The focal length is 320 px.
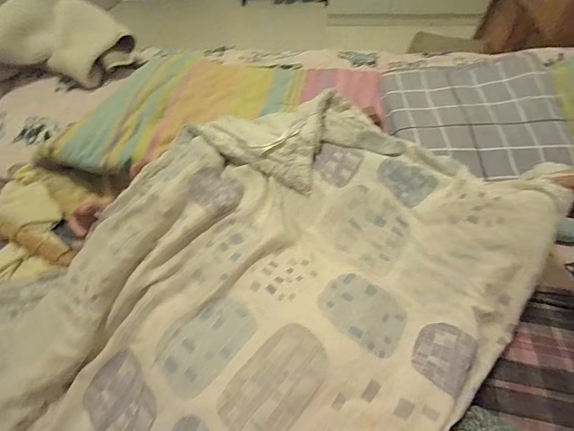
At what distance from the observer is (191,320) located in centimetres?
51.2

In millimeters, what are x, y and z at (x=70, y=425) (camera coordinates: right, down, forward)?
(-354, 341, 487)

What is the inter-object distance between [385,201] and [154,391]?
538 millimetres

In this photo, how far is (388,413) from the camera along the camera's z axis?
1.297 feet

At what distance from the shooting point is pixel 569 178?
0.512 m

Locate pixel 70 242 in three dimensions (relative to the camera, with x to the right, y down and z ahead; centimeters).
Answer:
(-50.3, 6.3, 70.3)

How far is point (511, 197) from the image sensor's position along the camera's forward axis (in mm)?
541

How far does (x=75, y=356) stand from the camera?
1.669 ft

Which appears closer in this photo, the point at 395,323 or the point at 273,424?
the point at 273,424

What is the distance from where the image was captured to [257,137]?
684 millimetres

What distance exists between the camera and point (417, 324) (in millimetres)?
520

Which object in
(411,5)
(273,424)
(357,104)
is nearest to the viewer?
(273,424)

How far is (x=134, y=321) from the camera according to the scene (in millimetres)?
534

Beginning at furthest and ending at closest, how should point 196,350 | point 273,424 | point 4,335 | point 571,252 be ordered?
1. point 571,252
2. point 4,335
3. point 196,350
4. point 273,424

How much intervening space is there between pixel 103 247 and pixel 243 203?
27.1cm

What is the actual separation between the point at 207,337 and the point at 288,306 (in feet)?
0.454

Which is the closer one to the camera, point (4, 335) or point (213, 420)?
point (213, 420)

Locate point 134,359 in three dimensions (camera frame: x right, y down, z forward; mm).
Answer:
(-257, 241, 510)

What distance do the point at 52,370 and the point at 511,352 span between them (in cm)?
77.2

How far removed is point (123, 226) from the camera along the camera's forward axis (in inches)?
21.60

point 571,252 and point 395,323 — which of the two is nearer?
point 395,323

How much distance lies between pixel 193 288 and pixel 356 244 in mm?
317

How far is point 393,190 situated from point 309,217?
0.186 m
